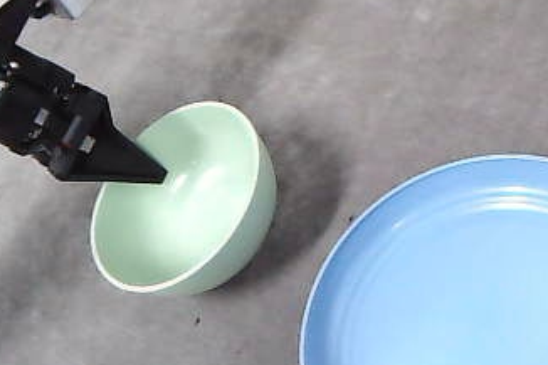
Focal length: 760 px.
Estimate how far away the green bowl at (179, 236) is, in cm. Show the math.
Actual size ≈ 13.2 cm
Edges: (128, 290), (248, 122)
Size in pixels = √((248 - 128)² + (290 - 122)²) = 206 px
Depth = focal length · actual size / size in pixels = 760 · 13.2 / 206 = 48.7 cm
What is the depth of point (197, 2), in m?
0.67
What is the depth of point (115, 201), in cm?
52.3
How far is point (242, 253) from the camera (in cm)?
46.1
